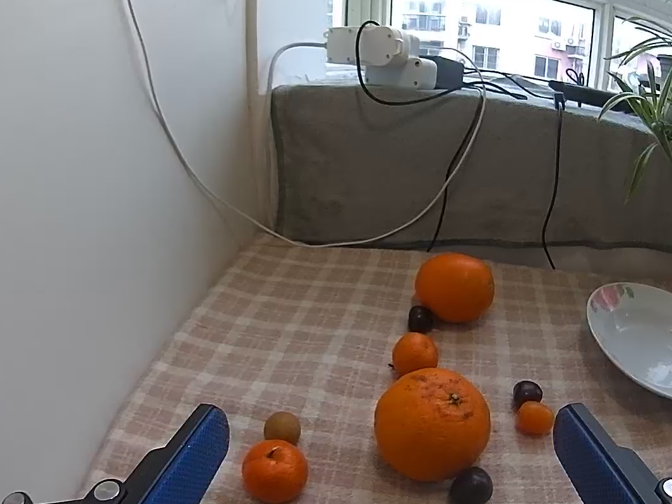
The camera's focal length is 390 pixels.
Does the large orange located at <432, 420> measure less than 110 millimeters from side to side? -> Yes.
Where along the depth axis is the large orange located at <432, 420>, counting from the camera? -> About 213 millimeters.
